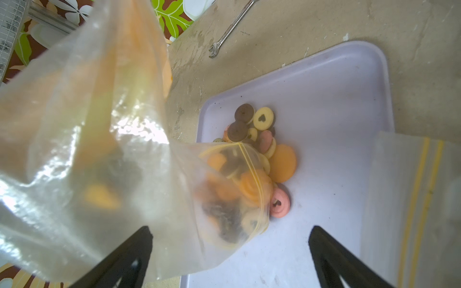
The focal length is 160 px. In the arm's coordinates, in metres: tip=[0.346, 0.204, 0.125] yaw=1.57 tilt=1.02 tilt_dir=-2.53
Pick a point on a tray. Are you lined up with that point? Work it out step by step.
Tray: at (336, 99)
Spot straight below the gripper: (301, 220)
Offset right in the image ≈ 0.053 m
Offset up in the image ≈ 0.113 m
Image right, in the arm's axes = (cos(yaw), sin(yaw)) = (cos(1.57), sin(1.57)) = (0.001, 1.000)
Image up, in the arm's axes = (-sin(yaw), cos(yaw)) = (-1.000, 0.001)
Move = offset right × image right + offset up × image up = 0.053 × (0.001, 1.000) + 0.113 × (-1.000, 0.001) = (-0.113, 0.053) m
New position = tip + move = (0.346, 0.204) + (-0.113, 0.053) = (0.233, 0.257) m
Distance to move = √((-0.113)² + 0.053²) = 0.125 m
Lined up (within 0.02 m)? 0.125 ≥ 0.02, so no
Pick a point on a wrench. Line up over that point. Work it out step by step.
Wrench: at (232, 27)
Spot straight below the gripper: (301, 220)
Offset right in the image ≈ -0.088 m
Offset up in the image ≈ 0.321 m
Image right, in the arm's axes = (cos(yaw), sin(yaw)) = (cos(1.57), sin(1.57)) = (0.001, 1.000)
Image up, in the arm's axes = (-sin(yaw), cos(yaw)) = (-1.000, 0.001)
Move = offset right × image right + offset up × image up = -0.088 × (0.001, 1.000) + 0.321 × (-1.000, 0.001) = (-0.321, -0.088) m
New position = tip + move = (0.346, 0.204) + (-0.321, -0.088) = (0.025, 0.116) m
Distance to move = √((-0.321)² + (-0.088)²) = 0.333 m
Lined up before moving (within 0.02 m)? 0.333 ≥ 0.02, so no
